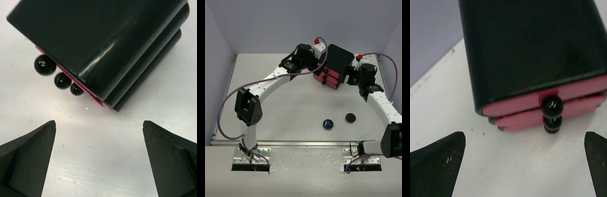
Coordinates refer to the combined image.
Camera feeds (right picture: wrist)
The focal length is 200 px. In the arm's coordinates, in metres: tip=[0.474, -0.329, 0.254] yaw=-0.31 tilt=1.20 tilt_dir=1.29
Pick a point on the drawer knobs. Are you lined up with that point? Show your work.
Drawer knobs: at (552, 107)
Spot straight below the gripper: (541, 162)
Error right in the picture ≈ 0.023 m
Error up in the picture ≈ 0.053 m
Picture right, in the arm's axes = (cos(yaw), sin(yaw)) = (cos(-0.31), sin(-0.31)) = (0.952, -0.305)
Picture up, in the arm's axes = (-sin(yaw), cos(yaw)) = (0.305, 0.952)
Move = error right × picture right + error up × picture up = 0.023 × (0.952, -0.305) + 0.053 × (0.305, 0.952) = (0.038, 0.043) m
Goal = tip + move = (0.474, -0.329) + (0.038, 0.043) = (0.512, -0.286) m
Distance to move = √(0.038² + 0.043²) = 0.057 m
Lined up (within 0.02 m)? 0.057 ≥ 0.02, so no
